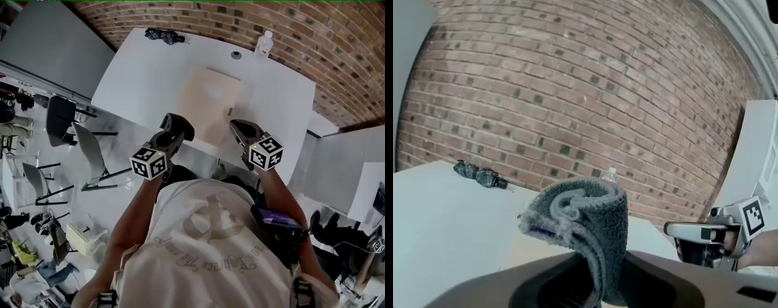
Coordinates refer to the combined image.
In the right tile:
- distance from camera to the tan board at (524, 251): 28 cm
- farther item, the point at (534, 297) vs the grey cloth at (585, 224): the grey cloth at (585, 224)
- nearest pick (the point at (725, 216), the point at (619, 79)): the point at (725, 216)
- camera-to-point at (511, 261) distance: 24 cm
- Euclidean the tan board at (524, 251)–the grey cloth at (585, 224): 33 cm
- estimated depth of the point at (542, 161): 65 cm
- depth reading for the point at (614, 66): 65 cm
